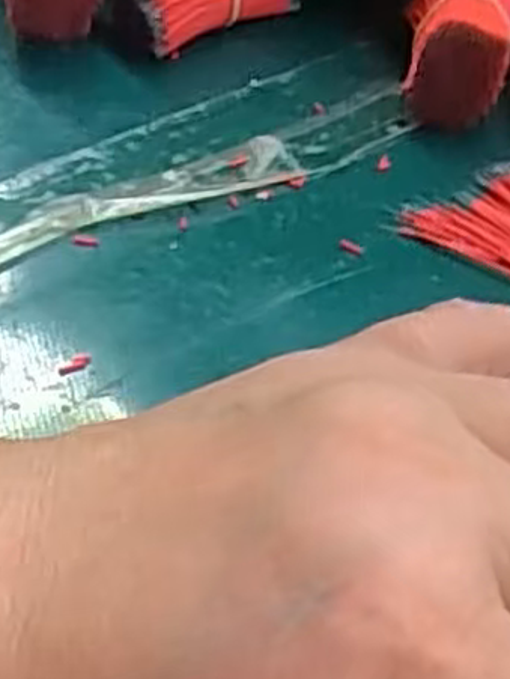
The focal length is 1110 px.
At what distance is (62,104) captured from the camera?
390 millimetres

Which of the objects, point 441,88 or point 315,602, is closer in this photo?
point 315,602

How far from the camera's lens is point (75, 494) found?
172 mm

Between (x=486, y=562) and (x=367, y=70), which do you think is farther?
(x=367, y=70)

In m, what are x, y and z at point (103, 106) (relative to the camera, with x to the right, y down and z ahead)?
(-0.053, -0.081, 0.393)

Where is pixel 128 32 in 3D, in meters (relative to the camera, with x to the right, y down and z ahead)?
(-0.047, -0.114, 0.423)

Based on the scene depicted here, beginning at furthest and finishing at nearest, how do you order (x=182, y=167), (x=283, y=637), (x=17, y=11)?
(x=17, y=11), (x=182, y=167), (x=283, y=637)

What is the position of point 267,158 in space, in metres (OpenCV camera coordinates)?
(0.004, -0.060, 0.374)

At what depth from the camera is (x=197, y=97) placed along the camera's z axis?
1.305ft

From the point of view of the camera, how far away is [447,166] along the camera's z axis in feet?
1.230

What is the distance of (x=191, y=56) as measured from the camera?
41.8 centimetres

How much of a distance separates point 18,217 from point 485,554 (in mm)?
226

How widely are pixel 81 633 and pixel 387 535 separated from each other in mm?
45

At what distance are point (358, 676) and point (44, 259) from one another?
8.29 inches

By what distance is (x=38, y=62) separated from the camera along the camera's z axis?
408mm

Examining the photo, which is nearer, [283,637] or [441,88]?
[283,637]

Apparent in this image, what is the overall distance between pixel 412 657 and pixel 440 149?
0.268 meters

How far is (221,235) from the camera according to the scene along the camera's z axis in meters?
0.345

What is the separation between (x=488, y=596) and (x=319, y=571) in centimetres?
2.5

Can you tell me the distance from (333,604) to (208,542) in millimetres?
21

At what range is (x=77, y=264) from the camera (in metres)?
0.325

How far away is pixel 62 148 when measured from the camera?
1.207 ft

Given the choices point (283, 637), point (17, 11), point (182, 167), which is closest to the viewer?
point (283, 637)
